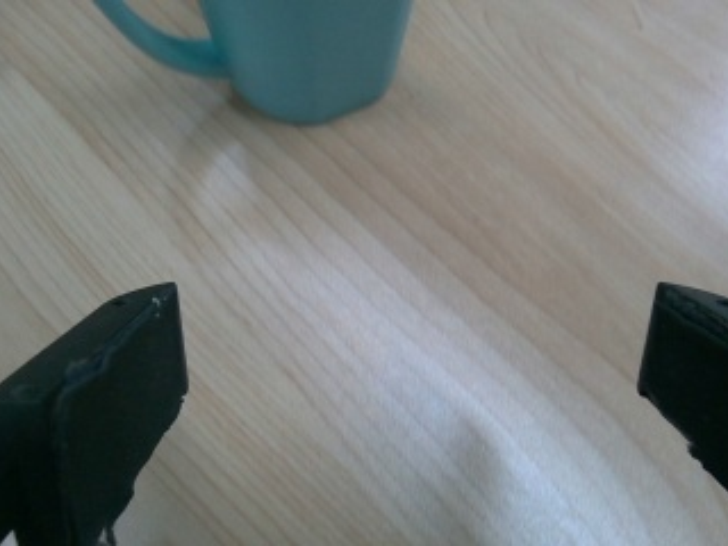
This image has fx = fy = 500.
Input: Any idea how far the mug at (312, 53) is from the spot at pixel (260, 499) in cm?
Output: 14.0 centimetres
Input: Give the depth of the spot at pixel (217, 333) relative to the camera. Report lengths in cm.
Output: 16.1 centimetres
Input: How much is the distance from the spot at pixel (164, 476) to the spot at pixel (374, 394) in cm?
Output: 6.5 centimetres
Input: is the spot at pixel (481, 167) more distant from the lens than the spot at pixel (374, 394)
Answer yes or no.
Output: Yes
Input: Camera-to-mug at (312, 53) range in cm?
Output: 16.4 centimetres
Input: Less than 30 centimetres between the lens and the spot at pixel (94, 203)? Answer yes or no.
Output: Yes
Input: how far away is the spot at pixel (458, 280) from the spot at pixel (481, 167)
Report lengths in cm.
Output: 5.0 centimetres
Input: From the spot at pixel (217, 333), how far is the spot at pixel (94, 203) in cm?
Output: 7.0 centimetres
